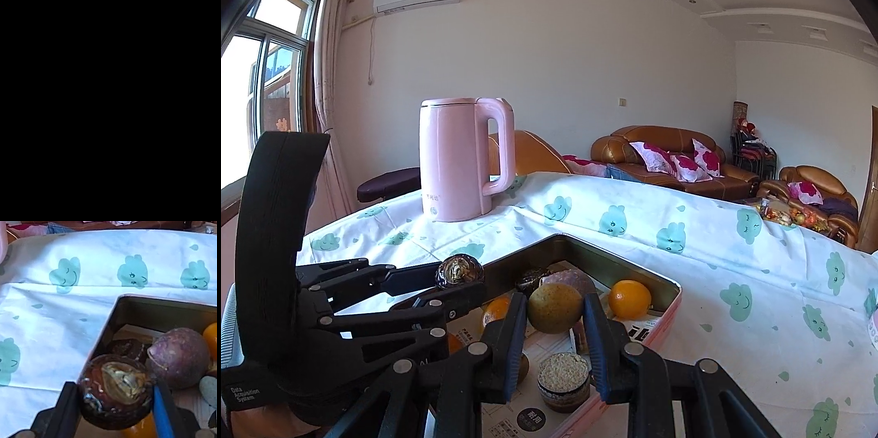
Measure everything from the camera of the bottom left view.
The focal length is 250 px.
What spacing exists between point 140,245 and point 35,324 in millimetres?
196

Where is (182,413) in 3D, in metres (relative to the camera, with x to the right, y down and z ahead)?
(0.029, 0.033, 0.092)

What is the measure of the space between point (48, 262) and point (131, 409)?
0.30 m

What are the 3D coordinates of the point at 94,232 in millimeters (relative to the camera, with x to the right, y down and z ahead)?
(-23, -152, 375)

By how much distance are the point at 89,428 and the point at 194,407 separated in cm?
8.1

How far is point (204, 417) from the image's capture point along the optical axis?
0.17m

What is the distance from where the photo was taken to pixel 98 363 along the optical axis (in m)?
0.12

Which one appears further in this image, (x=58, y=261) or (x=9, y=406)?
(x=58, y=261)

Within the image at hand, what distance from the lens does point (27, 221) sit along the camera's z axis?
2.16m

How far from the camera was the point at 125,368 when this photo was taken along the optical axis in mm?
114

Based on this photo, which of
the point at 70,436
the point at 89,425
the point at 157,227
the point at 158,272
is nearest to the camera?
the point at 70,436

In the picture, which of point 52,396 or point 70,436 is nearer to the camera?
point 70,436

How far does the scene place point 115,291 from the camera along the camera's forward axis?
340 millimetres

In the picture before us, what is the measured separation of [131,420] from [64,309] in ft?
0.70

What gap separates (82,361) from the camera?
0.23 metres

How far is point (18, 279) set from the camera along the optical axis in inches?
13.88

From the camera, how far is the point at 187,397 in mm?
192

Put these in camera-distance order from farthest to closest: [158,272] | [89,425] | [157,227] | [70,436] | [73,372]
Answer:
[157,227]
[158,272]
[73,372]
[89,425]
[70,436]

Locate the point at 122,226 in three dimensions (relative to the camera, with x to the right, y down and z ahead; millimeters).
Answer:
(119, -924, 2141)

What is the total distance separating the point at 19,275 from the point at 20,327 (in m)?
0.12

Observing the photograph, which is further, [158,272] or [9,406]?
[158,272]

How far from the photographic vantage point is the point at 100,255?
353mm

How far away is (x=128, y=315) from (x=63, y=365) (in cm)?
8.1
